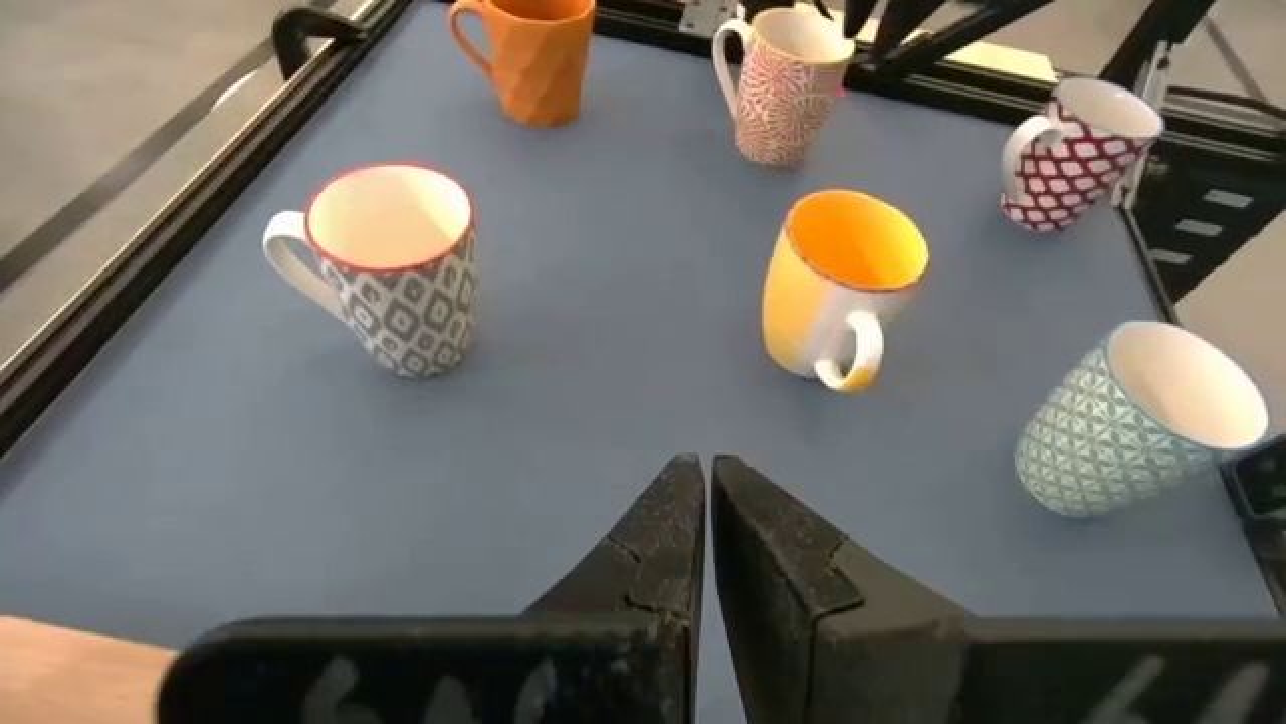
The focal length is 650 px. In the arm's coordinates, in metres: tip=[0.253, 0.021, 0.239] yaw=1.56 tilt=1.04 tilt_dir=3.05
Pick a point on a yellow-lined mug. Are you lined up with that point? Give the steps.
Yellow-lined mug: pixel (850, 252)
Going straight down, the gripper lands: below the picture
Error right in the picture: about 0.142 m
Error up in the picture: about 0.270 m
Picture right, in the arm's axes = (cos(yaw), sin(yaw)) = (cos(1.56), sin(1.56)) = (0.011, 1.000)
Picture up, in the arm's axes = (-sin(yaw), cos(yaw)) = (-1.000, 0.011)
Move = error right * picture right + error up * picture up = 0.142 * (0.011, 1.000) + 0.270 * (-1.000, 0.011) = (-0.268, 0.145) m
Goal = tip + move = (0.253, 0.021) + (-0.268, 0.145) = (-0.015, 0.166) m
Length of the move = sqrt((-0.268)^2 + 0.145^2) = 0.305 m
Lined up (within 0.02 m)? 0.305 >= 0.02, so no
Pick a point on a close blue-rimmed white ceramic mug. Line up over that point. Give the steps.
Close blue-rimmed white ceramic mug: pixel (1092, 433)
Going straight down, the gripper lands: below the picture
Error right in the picture: about 0.256 m
Error up in the picture: about 0.142 m
Picture right, in the arm's axes = (cos(yaw), sin(yaw)) = (cos(1.56), sin(1.56)) = (0.011, 1.000)
Picture up, in the arm's axes = (-sin(yaw), cos(yaw)) = (-1.000, 0.011)
Move = error right * picture right + error up * picture up = 0.256 * (0.011, 1.000) + 0.142 * (-1.000, 0.011) = (-0.139, 0.258) m
Goal = tip + move = (0.253, 0.021) + (-0.139, 0.258) = (0.114, 0.279) m
Length of the move = sqrt((-0.139)^2 + 0.258^2) = 0.293 m
Lined up before moving (within 0.02 m)? 0.293 >= 0.02, so no
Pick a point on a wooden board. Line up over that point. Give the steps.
Wooden board: pixel (77, 676)
Going straight down, the gripper lands: below the picture
Error right in the picture: about -0.213 m
Error up in the picture: about 0.013 m
Picture right, in the arm's axes = (cos(yaw), sin(yaw)) = (cos(1.56), sin(1.56)) = (0.011, 1.000)
Picture up, in the arm's axes = (-sin(yaw), cos(yaw)) = (-1.000, 0.011)
Move = error right * picture right + error up * picture up = -0.213 * (0.011, 1.000) + 0.013 * (-1.000, 0.011) = (-0.015, -0.213) m
Goal = tip + move = (0.253, 0.021) + (-0.015, -0.213) = (0.238, -0.192) m
Length of the move = sqrt((-0.015)^2 + (-0.213)^2) = 0.214 m
Lined up before moving (within 0.02 m)? 0.214 >= 0.02, so no
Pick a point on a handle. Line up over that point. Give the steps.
Handle: pixel (850, 381)
Going straight down, the gripper lands: below the picture
Error right in the picture: about 0.129 m
Error up in the picture: about 0.174 m
Picture right, in the arm's axes = (cos(yaw), sin(yaw)) = (cos(1.56), sin(1.56)) = (0.011, 1.000)
Picture up, in the arm's axes = (-sin(yaw), cos(yaw)) = (-1.000, 0.011)
Move = error right * picture right + error up * picture up = 0.129 * (0.011, 1.000) + 0.174 * (-1.000, 0.011) = (-0.173, 0.131) m
Goal = tip + move = (0.253, 0.021) + (-0.173, 0.131) = (0.080, 0.152) m
Length of the move = sqrt((-0.173)^2 + 0.131^2) = 0.217 m
Lined up before moving (within 0.02 m)? 0.217 >= 0.02, so no
